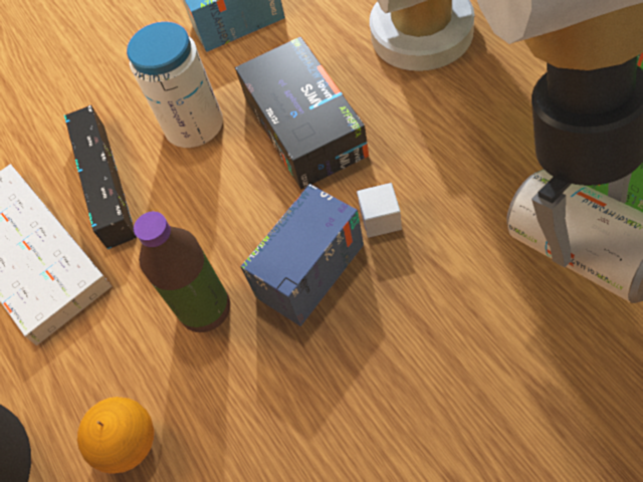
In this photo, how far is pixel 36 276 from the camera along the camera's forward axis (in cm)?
81.3

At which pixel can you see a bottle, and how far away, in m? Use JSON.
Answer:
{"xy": [181, 273], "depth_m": 0.674}

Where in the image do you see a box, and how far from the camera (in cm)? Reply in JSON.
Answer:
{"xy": [302, 112], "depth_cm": 83.9}

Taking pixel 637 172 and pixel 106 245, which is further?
pixel 106 245

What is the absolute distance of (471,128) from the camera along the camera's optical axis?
2.849 ft

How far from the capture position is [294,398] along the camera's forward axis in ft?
2.390

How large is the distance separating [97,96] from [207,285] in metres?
0.408

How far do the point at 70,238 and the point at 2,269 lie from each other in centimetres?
8.4

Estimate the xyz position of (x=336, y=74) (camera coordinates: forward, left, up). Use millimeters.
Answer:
(942, -19, 219)

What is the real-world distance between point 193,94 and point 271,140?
11.2cm

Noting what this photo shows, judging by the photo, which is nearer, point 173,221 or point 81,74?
point 173,221

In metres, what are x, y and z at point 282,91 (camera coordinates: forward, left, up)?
(0.860, 0.047, 0.179)

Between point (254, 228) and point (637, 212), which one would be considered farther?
point (254, 228)

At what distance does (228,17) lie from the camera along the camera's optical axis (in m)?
0.966

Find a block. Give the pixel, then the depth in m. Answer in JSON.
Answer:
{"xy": [380, 210], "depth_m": 0.780}

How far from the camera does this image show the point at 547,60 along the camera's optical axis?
42.3 centimetres

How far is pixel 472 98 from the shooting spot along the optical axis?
89.1cm

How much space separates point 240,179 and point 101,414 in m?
0.331

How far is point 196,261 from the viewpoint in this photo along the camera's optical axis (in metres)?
0.682

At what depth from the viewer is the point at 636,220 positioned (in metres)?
0.544
